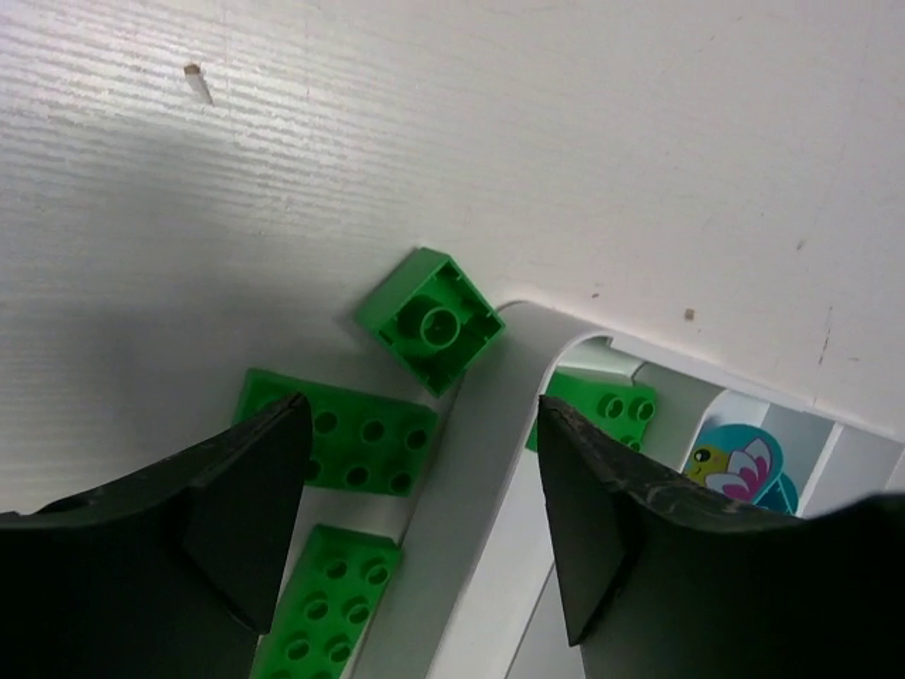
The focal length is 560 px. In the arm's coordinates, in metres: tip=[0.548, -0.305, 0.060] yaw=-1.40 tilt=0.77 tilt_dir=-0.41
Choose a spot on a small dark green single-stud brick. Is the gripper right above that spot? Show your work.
Small dark green single-stud brick: pixel (431, 318)
Where the gripper would land: (372, 369)
Gap right in the picture ≈ 0.012 m
Gap up in the picture ≈ 0.019 m
Picture right, in the arm's axes = (cos(yaw), sin(yaw)) = (cos(-1.40), sin(-1.40)) = (0.170, -0.985)
Picture up, in the arm's axes = (-sin(yaw), cos(yaw)) = (0.985, 0.170)
Move = gap right * picture right + gap up * picture up = 0.012 * (0.170, -0.985) + 0.019 * (0.985, 0.170) = (0.021, -0.009) m
New position = tip + move = (0.548, -0.305) + (0.021, -0.009) = (0.569, -0.314) m
Distance to move = sqrt(0.021^2 + (-0.009)^2) = 0.023 m
Lined up (within 0.02 m)? 0.023 >= 0.02, so no
